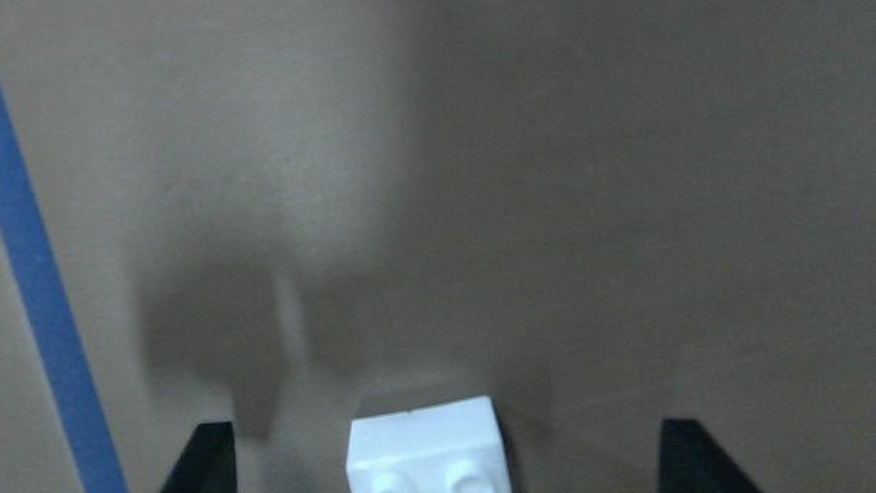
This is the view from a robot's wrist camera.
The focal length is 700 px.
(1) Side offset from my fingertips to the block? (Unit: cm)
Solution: 0.6 cm left
